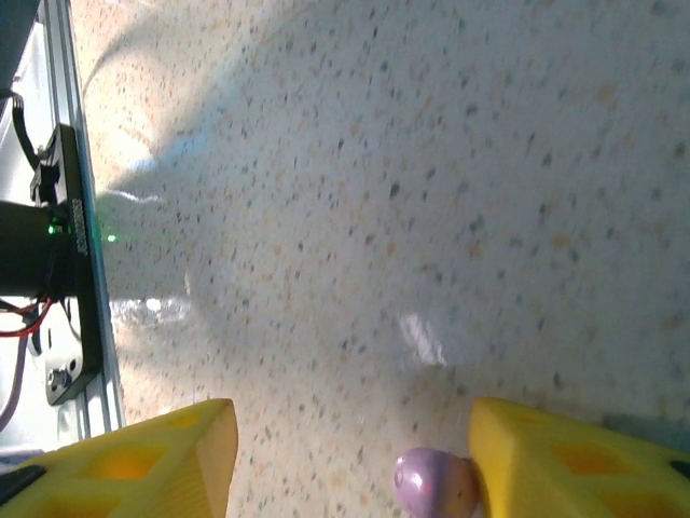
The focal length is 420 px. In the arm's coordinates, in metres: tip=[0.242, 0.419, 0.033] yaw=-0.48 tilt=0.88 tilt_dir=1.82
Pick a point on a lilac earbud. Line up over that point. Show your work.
Lilac earbud: pixel (435, 485)
Going straight down, the gripper lands at: (409, 405)
Offset right in the image ≈ 0.013 m
Offset up in the image ≈ -0.014 m
Image right, in the arm's axes = (cos(yaw), sin(yaw)) = (cos(-0.48), sin(-0.48)) = (0.887, -0.462)
Image up, in the arm's axes = (-sin(yaw), cos(yaw)) = (0.462, 0.887)
Move = offset right * image right + offset up * image up = 0.013 * (0.887, -0.462) + (-0.014) * (0.462, 0.887) = (0.005, -0.018) m
Goal = tip + move = (0.242, 0.419) + (0.005, -0.018) = (0.247, 0.401) m
Length of the move = sqrt(0.005^2 + (-0.018)^2) = 0.019 m
Already lined up (within 0.02 m)? 0.019 < 0.02, so yes
